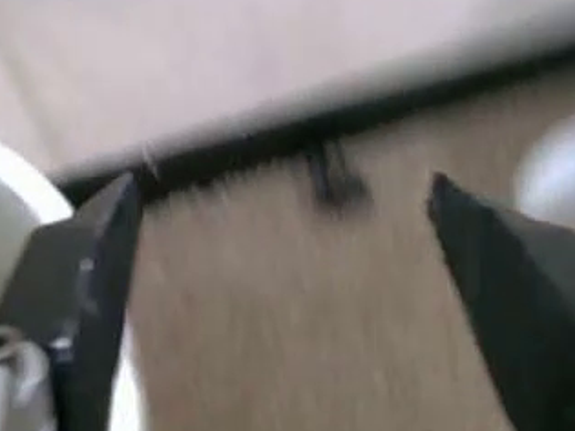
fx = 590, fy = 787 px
Tell me the distance from the viewpoint to point (442,347). No need to be exact. Reply in plain English.
Answer:
Point (442,347) appears at a camera distance of 50 centimetres.
Let me check the distance from point (442,347) to point (387,358). No need to be exact. Reply in plain English.
Answer:
The distance separating point (442,347) and point (387,358) is roughly 4 centimetres.
Distance of point (41,46) from the lens? No need to be exact. Reply in plain English.
Answer:
The camera is separated from point (41,46) by 44 centimetres.
So how far away from us is point (145,35) in this picture? No need to be exact. Reply in plain English.
Answer:
In camera coordinates, point (145,35) has a depth of 46 centimetres.
